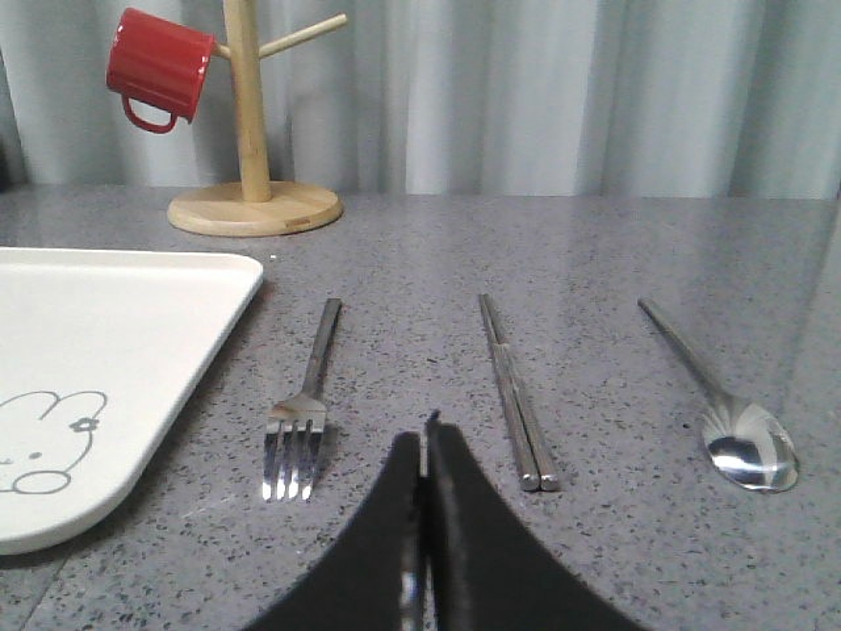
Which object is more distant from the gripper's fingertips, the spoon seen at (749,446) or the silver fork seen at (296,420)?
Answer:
spoon
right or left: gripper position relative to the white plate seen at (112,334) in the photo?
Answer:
right
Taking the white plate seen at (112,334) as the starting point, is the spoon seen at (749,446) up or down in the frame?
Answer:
down
